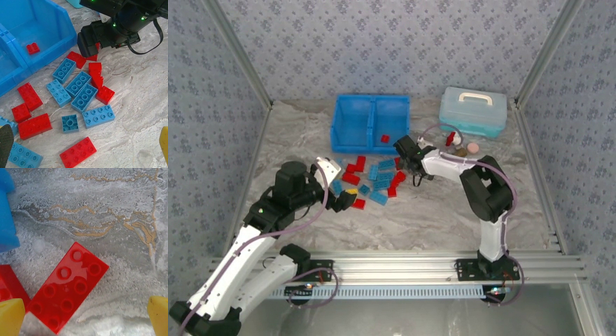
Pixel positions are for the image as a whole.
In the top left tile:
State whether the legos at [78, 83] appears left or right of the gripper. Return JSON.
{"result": "left"}

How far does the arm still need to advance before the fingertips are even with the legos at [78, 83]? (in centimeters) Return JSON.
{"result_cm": 25.7}

